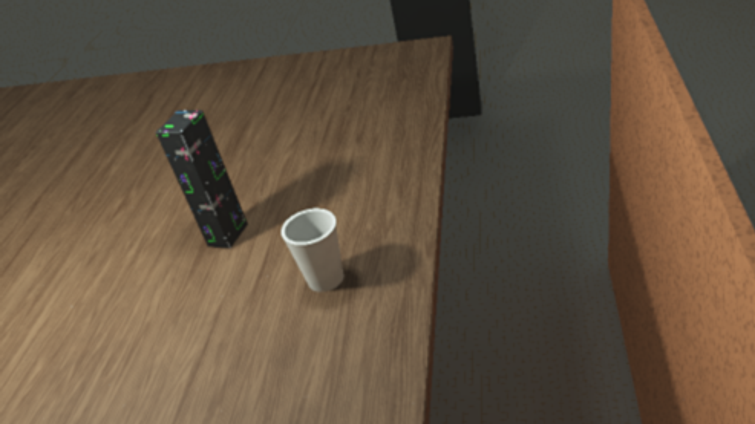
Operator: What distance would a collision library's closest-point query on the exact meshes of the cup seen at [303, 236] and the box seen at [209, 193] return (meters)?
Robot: ~0.148 m
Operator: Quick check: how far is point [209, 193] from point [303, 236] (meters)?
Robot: ~0.164 m
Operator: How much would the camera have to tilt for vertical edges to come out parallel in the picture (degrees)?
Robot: ~37 degrees
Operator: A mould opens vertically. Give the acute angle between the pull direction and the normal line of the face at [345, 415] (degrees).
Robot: ~0 degrees
